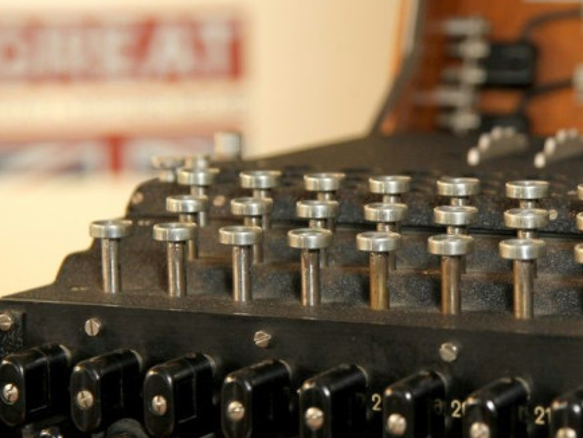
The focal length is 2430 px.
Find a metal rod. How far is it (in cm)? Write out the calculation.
Location: (523, 289)
Edge pixels: (523, 319), (524, 261)
Apparent span = √((524 - 523)² + (319 - 261)²) = 58 px
True span ≈ 1.9 cm
Depth = focal length · true span / apparent span = 2430 · 1.9 / 58 = 79.6 cm
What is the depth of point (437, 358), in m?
0.78
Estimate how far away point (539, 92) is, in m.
1.24
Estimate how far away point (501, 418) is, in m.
0.75
